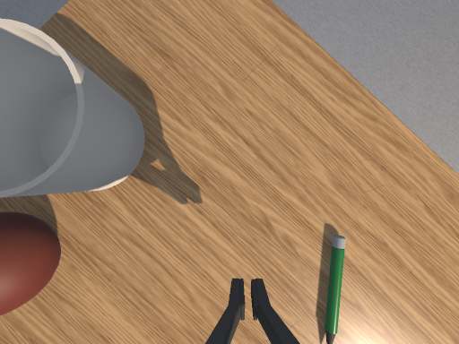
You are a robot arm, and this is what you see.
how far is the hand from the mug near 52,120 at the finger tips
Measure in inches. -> Distance is 7.9 in.
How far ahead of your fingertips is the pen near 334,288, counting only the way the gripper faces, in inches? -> 1.3 in in the pointing direction.
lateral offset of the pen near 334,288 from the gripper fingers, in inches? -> It comes to 2.9 in to the right.
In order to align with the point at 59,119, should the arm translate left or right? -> From what I can see, left.
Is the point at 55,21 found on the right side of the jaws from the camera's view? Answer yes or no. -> No.
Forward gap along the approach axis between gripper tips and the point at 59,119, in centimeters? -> 7.5 cm from the fingertips.
